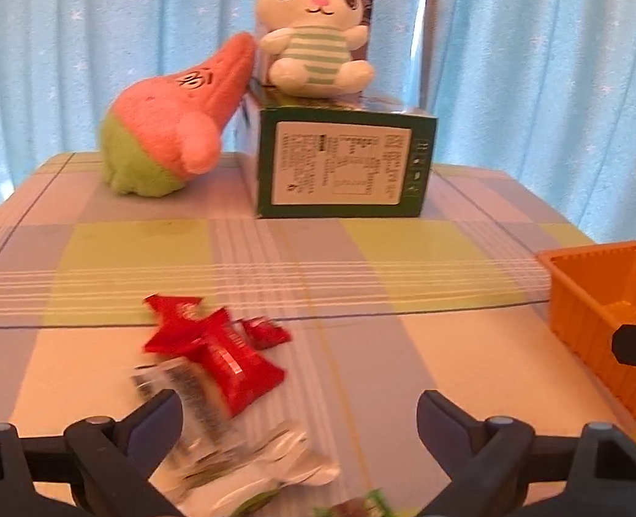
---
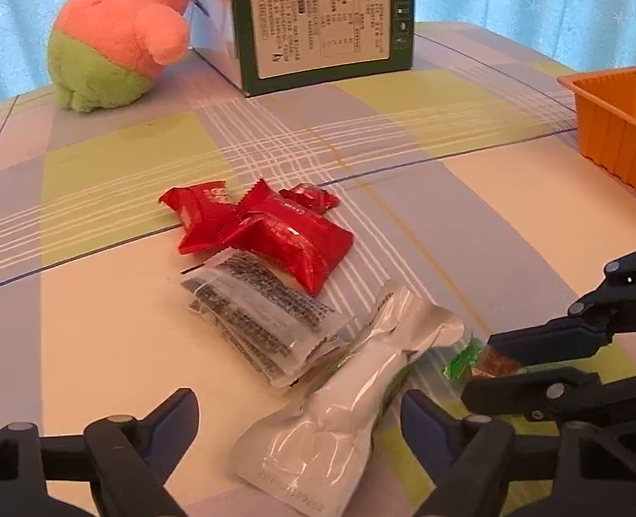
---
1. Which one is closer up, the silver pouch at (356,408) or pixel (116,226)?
The silver pouch at (356,408).
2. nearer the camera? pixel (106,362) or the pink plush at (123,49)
Pixel (106,362).
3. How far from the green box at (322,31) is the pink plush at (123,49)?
19.5 centimetres.
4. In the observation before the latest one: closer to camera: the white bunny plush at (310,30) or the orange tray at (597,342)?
The orange tray.
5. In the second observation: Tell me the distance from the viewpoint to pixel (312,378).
19.2 centimetres.
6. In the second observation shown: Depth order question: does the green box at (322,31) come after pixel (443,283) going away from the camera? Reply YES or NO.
YES.
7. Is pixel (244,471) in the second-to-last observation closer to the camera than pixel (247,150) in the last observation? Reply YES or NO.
YES.
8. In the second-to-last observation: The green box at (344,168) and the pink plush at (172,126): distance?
19.6 centimetres.
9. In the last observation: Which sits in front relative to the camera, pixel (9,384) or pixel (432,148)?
Pixel (9,384).
